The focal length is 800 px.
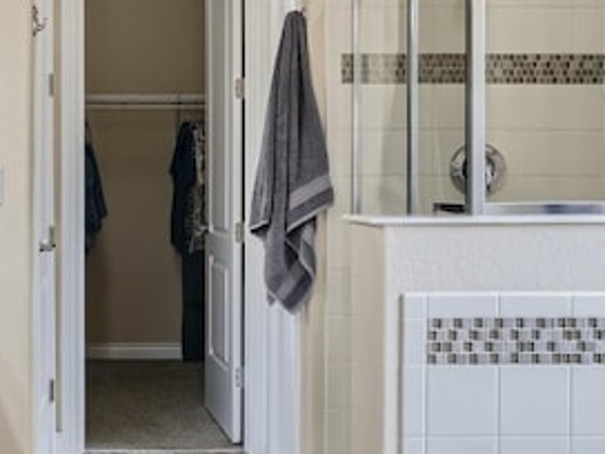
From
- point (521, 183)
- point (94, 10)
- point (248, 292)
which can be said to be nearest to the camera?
point (521, 183)

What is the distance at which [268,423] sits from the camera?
339 centimetres

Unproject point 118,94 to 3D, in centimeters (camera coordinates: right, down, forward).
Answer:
(-117, -85, 500)

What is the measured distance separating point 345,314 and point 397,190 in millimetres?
435

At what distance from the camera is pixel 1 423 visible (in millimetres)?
2495

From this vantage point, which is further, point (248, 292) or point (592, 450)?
point (248, 292)

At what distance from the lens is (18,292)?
2.49 metres

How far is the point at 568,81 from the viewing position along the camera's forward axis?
296 centimetres

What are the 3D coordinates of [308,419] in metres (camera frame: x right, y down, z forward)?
(0.01, 0.65, 2.80)

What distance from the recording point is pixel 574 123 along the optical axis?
297 cm

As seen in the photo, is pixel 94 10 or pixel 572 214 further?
pixel 94 10

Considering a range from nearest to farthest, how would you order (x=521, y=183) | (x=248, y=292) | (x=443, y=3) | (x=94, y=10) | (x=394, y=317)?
(x=394, y=317)
(x=443, y=3)
(x=521, y=183)
(x=248, y=292)
(x=94, y=10)

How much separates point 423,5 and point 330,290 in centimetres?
93

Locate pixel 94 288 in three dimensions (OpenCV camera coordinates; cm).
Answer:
(-137, 41, 515)

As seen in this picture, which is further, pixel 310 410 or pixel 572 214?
pixel 310 410

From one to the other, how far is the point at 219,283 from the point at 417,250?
2031 mm

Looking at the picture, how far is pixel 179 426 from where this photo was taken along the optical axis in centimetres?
380

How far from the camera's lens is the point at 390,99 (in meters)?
2.71

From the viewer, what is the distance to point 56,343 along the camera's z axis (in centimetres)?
314

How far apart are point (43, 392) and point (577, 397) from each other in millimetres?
1857

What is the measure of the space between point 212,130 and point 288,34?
105 cm

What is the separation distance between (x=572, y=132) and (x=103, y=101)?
2.91 metres

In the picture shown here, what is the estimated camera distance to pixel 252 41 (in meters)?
3.29
